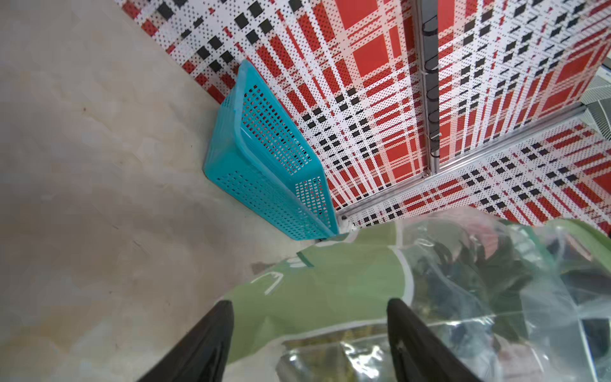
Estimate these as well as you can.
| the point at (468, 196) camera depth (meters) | 0.806 |
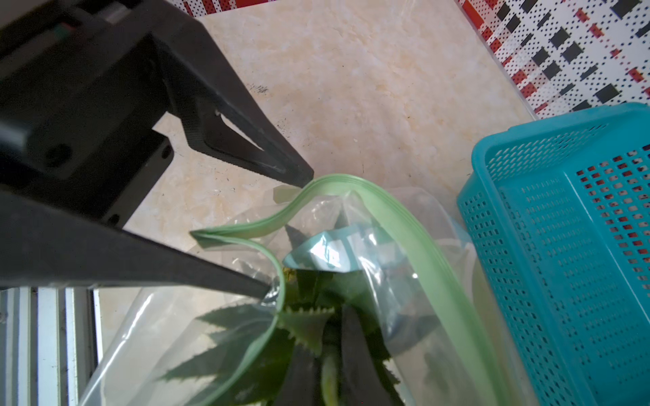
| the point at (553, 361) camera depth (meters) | 0.226 |
